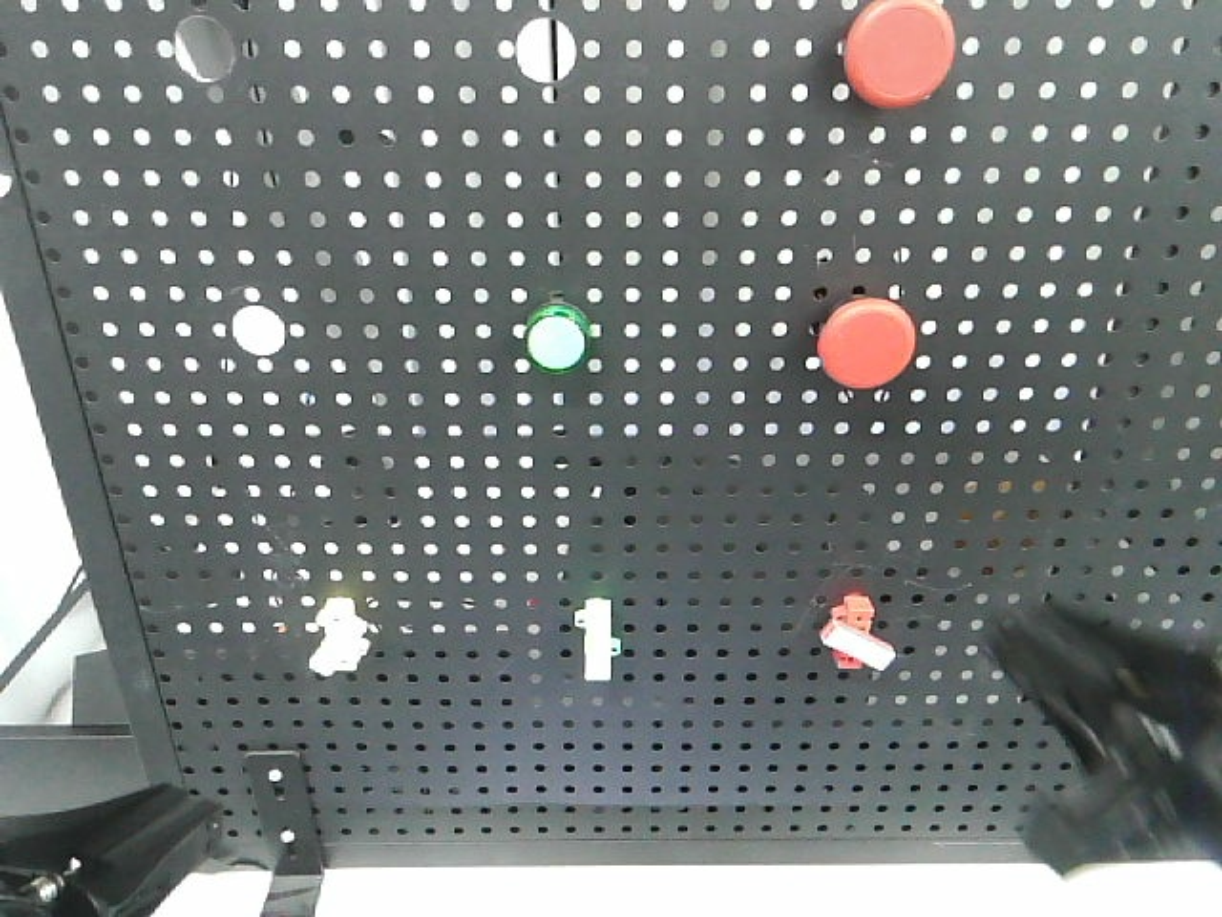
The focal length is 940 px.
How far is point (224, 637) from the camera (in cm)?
47.8
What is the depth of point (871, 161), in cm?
37.2
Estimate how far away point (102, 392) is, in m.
0.417
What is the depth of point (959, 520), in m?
0.447
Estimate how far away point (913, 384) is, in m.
0.412
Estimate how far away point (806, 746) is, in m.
0.506
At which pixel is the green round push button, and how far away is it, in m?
(558, 339), 0.389 m
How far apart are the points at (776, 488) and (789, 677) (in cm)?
11.3
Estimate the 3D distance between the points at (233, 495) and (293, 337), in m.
0.089
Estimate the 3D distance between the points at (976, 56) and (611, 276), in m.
0.162
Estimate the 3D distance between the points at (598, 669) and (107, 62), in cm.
32.9
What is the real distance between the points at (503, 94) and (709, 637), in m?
0.271
